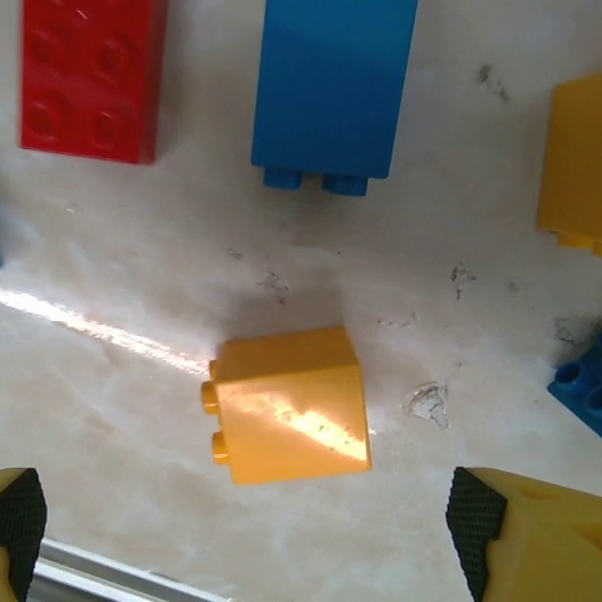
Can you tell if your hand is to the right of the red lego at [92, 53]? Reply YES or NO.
YES
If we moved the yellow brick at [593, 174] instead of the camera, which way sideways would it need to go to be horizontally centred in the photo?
left
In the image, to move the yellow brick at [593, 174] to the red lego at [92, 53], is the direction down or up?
up
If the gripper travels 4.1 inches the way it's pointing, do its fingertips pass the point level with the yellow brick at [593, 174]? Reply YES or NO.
YES
